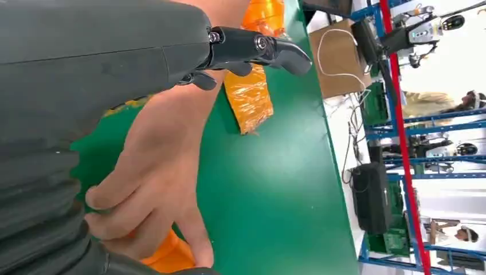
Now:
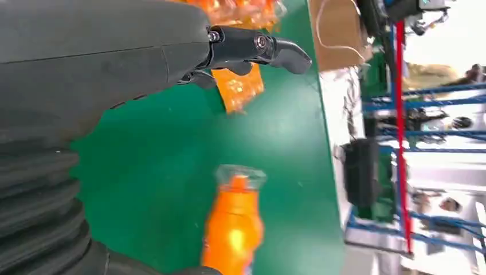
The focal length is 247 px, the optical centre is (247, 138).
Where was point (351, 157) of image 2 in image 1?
[359, 181]
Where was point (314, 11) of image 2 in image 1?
[314, 42]
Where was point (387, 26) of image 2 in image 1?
[384, 54]
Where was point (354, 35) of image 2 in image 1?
[353, 63]
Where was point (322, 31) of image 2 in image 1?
[323, 61]
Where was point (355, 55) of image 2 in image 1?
[356, 81]
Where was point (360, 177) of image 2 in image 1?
[371, 202]
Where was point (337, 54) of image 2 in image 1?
[338, 81]
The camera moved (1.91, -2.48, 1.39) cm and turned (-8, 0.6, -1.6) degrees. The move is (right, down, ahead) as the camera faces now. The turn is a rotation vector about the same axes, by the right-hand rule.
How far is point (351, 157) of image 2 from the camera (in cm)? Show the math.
In image 1: (359, 181)
Lens distortion: small
Without the rotation = (359, 181) rotated by (8, -0.6, 1.6) degrees = (353, 149)
Disparity in y = 149 - 157 = -8 px, too small to triangulate
Depth by eye ≈ 95.0 cm
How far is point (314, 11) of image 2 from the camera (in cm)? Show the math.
In image 1: (314, 42)
Lens distortion: small
Without the rotation = (314, 42) rotated by (8, -0.6, 1.6) degrees = (319, 2)
Disparity in y = 2 - 11 = -9 px, too small to triangulate
Depth by eye ≈ 67.9 cm
